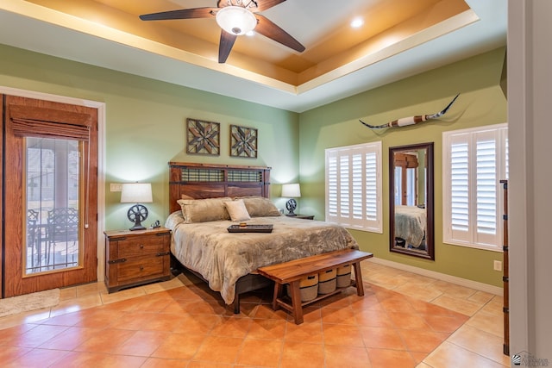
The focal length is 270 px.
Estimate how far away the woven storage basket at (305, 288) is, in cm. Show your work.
Endpoints: (286, 287), (318, 287)
Physical span ≈ 32.8 cm
Apparent span = 318 − 286 = 32 px
Distance from the camera = focal length × physical span ÷ apparent span = 270 × 32.8 ÷ 32 = 276.8 cm
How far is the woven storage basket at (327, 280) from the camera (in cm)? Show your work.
Endpoints: (327, 270), (327, 294)
Physical span ≈ 25.4 cm
Apparent span = 294 − 270 = 24 px
Distance from the camera = focal length × physical span ÷ apparent span = 270 × 25.4 ÷ 24 = 285.8 cm
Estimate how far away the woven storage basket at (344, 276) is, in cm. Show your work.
Endpoints: (343, 265), (343, 287)
Physical span ≈ 25.6 cm
Apparent span = 287 − 265 = 22 px
Distance from the camera = focal length × physical span ÷ apparent span = 270 × 25.6 ÷ 22 = 314.2 cm
